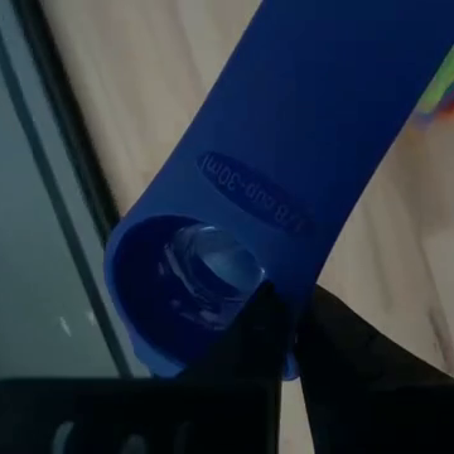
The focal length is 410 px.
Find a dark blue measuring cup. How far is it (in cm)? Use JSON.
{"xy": [291, 139], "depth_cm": 8.2}
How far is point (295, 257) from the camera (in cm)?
8.8
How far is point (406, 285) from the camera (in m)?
0.296
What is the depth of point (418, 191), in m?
0.280
